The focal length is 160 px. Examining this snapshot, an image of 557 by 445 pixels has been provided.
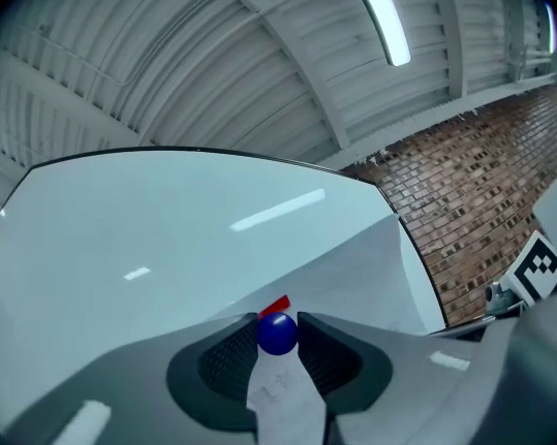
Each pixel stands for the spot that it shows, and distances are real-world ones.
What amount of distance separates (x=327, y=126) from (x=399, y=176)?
0.880 m

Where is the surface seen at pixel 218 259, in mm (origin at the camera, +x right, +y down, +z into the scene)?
(-76, 46, 185)

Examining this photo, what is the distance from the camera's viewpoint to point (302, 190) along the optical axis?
0.317 metres

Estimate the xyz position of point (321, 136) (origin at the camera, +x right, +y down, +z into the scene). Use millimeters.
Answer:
(471, -943, 1579)

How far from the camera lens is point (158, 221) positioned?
186 millimetres

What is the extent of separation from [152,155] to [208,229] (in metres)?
0.210

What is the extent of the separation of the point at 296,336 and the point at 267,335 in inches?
0.78

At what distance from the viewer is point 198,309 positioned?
0.145 metres

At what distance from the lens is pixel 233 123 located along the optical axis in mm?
1310

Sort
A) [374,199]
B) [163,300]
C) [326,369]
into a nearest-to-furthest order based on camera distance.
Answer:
[326,369] → [163,300] → [374,199]

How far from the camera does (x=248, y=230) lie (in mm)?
222

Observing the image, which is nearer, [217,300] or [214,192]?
[217,300]

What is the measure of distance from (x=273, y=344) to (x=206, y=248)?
0.145 meters

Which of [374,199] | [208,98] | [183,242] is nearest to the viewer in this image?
[183,242]

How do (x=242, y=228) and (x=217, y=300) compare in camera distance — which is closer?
(x=217, y=300)

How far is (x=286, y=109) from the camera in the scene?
1306mm

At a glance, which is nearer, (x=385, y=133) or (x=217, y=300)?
(x=217, y=300)

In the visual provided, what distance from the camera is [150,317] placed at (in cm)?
12.2

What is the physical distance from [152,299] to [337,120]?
1855 millimetres

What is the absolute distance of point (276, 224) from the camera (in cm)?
24.5

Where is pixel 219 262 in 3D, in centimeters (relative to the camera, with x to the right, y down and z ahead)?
(-7.4, 5.0, 18.3)

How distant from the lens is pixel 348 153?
155.2 centimetres

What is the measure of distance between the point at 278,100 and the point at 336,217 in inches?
55.96
